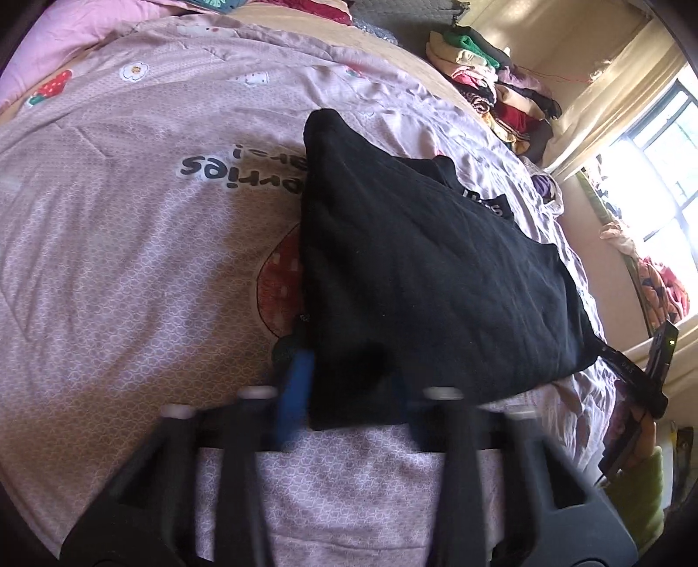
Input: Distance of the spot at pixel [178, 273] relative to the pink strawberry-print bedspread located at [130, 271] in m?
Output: 0.029 m
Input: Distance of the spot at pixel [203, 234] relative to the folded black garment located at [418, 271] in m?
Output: 0.130 m
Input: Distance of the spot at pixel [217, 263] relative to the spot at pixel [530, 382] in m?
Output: 0.263 m
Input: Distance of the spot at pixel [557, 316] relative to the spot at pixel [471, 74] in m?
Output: 1.615 m
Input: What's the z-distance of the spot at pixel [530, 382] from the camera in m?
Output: 0.188 m
